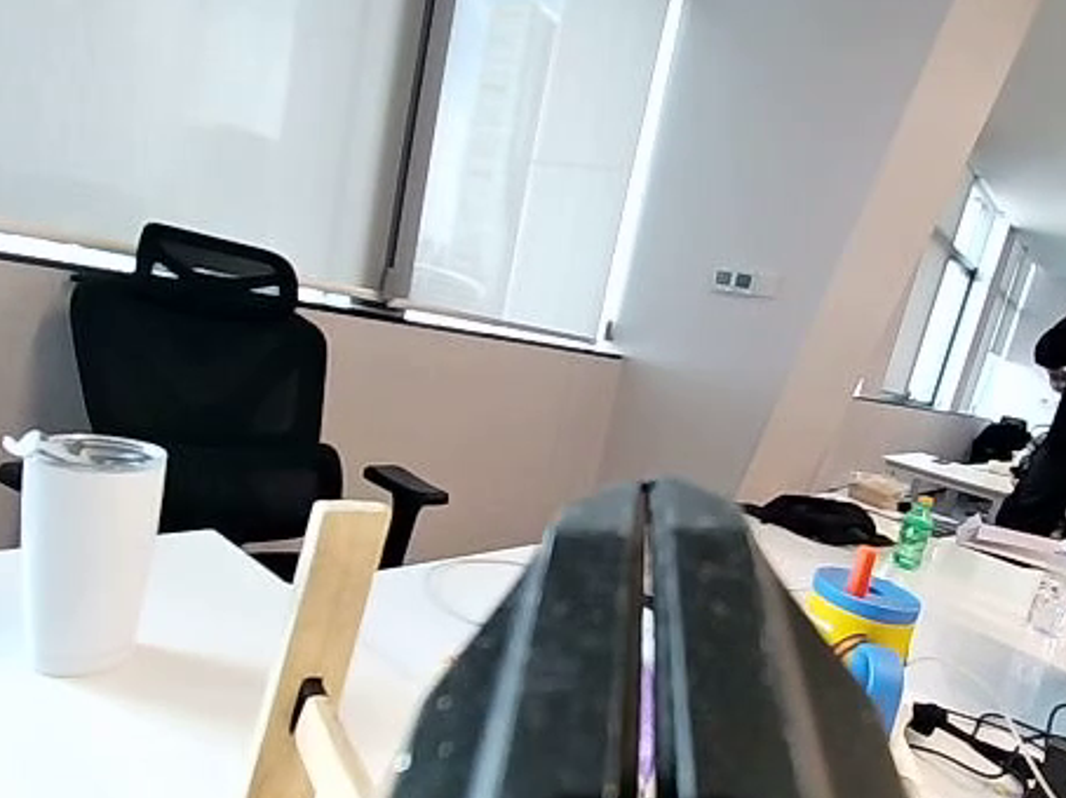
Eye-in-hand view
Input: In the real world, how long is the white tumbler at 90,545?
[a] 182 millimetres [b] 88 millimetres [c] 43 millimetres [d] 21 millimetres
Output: a
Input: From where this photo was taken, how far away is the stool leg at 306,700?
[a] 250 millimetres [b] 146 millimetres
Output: a
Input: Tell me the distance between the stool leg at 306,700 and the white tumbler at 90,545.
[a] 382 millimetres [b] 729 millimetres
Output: a
